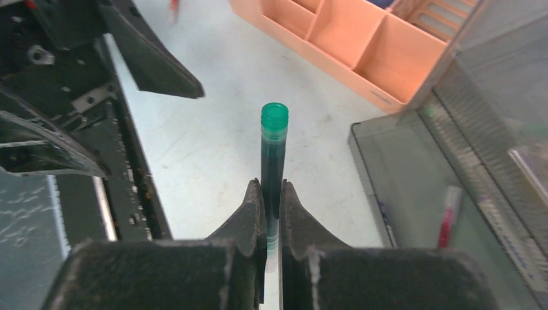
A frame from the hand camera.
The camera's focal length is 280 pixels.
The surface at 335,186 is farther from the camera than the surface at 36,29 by 6.9 inches.
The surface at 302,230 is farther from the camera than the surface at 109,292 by 2.1 inches.
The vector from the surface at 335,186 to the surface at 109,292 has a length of 13.8 inches.
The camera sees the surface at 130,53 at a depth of 8.7 inches.
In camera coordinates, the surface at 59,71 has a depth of 8.1 inches.
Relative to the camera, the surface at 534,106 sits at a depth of 7.9 inches.
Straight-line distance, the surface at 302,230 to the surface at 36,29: 9.2 inches.
